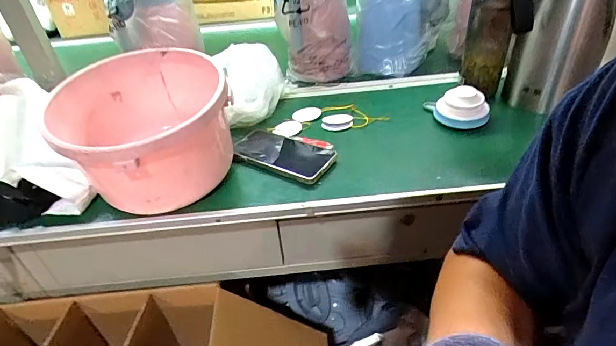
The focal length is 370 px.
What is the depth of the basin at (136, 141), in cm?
50.9
